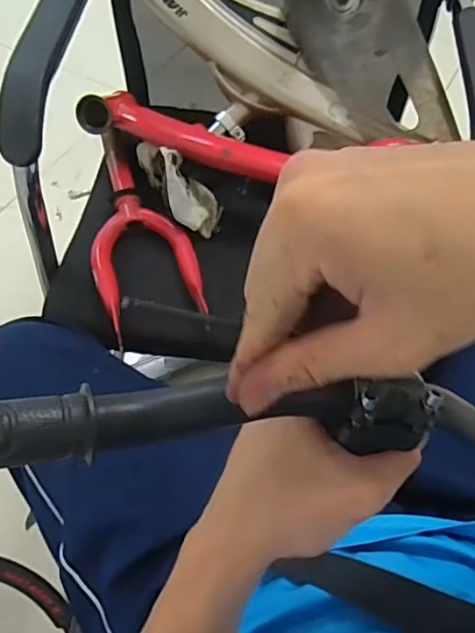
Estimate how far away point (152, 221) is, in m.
0.68
